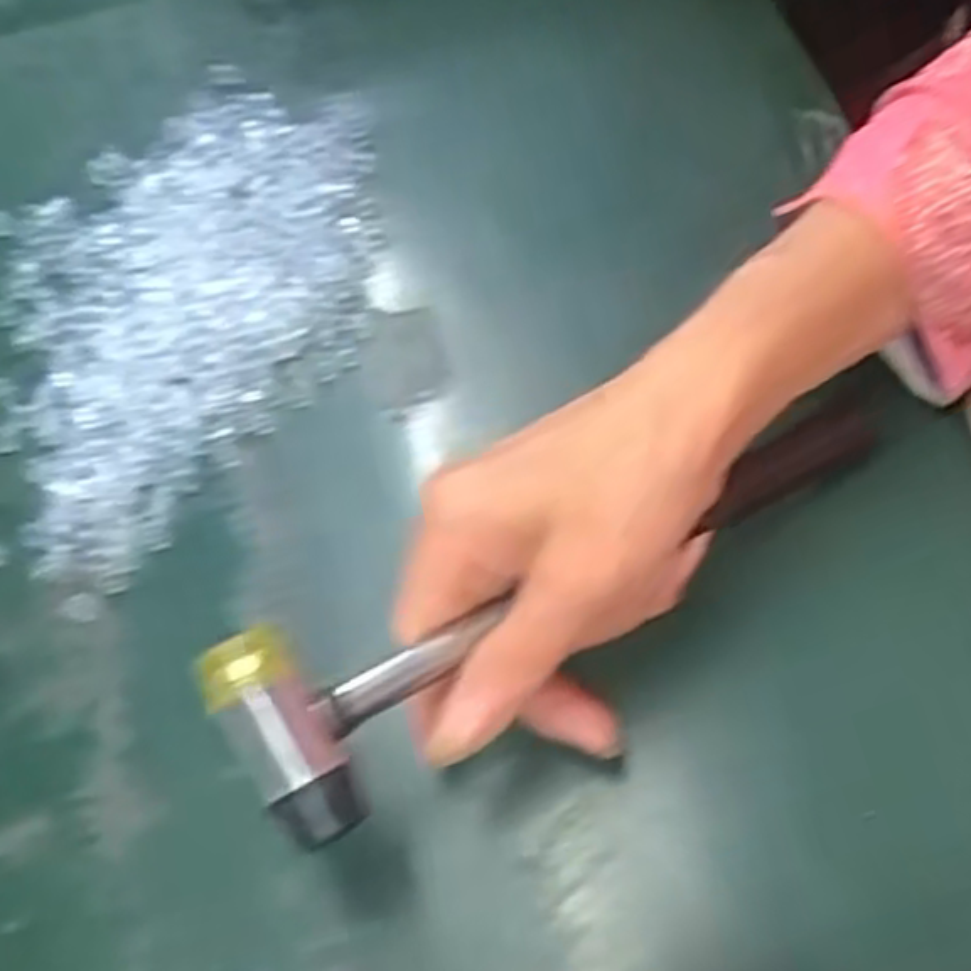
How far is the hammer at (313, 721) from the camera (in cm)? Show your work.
Edges: (235, 755), (876, 435)
Physical size across the view ≈ 22.4 cm
Size in pixels = √((876 − 235)² + (755 − 435)²) = 716 px
Focal length ≈ 1160 px
Distance from the camera = focal length × physical size ÷ size in pixels = 1160 × 22.4 ÷ 716 = 36.3 cm
